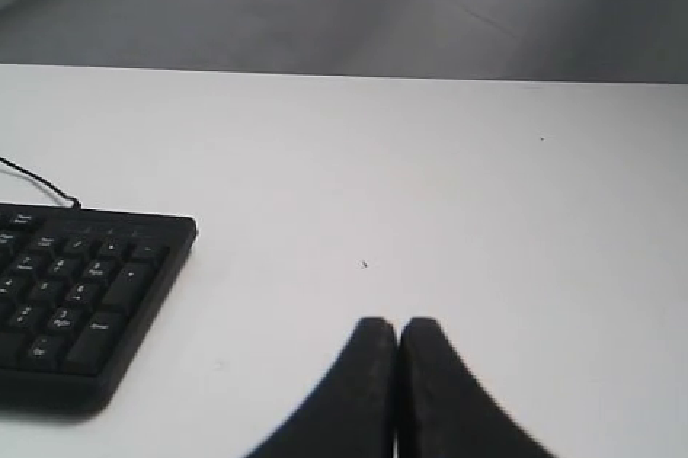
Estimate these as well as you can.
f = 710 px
Input: Am I to the right of the keyboard at x=45, y=297, meaning I should slide left? (Y/N)
Output: Y
Input: Tell me how much farther the gripper must advance to line up with the keyboard at x=45, y=297. Use centimetres. Roughly is fine.
Output: 22 cm
